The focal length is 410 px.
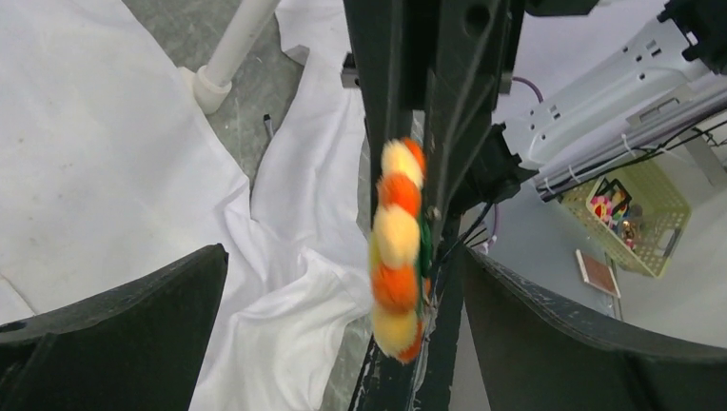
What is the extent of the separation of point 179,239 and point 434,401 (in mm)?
313

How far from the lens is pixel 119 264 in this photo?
12.36 inches

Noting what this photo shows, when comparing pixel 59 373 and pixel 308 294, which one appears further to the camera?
pixel 308 294

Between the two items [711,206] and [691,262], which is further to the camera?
[691,262]

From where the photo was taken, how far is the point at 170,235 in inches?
13.73

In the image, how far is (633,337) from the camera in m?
0.072

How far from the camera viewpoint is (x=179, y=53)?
1.464 feet

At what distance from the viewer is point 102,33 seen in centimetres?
37.3

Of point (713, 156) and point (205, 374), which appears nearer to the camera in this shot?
point (205, 374)

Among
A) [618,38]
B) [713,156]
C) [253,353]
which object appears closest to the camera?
[253,353]

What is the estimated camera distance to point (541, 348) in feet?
0.275

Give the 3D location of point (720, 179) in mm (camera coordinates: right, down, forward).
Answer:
(678, -50, 779)

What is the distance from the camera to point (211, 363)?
0.309 meters

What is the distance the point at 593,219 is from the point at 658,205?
26.0 centimetres

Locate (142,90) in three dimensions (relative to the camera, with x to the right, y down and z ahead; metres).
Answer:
(-0.207, -0.107, 0.379)

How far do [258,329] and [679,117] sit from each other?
2.548 ft

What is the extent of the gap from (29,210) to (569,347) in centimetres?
35.7

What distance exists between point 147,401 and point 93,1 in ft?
1.397

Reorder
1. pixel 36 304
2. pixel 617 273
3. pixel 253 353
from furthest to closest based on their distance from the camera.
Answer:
pixel 617 273 > pixel 253 353 > pixel 36 304

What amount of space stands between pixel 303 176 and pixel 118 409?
1.101ft

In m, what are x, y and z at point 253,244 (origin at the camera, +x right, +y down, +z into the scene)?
(-0.101, 0.035, 0.376)

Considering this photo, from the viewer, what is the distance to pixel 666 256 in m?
0.949

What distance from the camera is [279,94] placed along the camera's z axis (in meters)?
0.514
